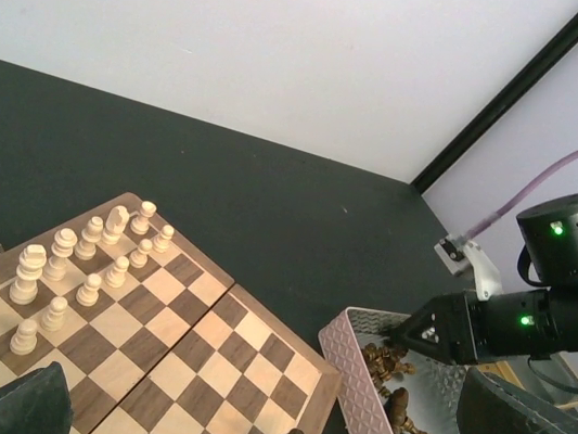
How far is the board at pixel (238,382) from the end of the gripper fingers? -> 27.1 cm
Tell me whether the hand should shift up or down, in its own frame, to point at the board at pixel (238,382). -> down
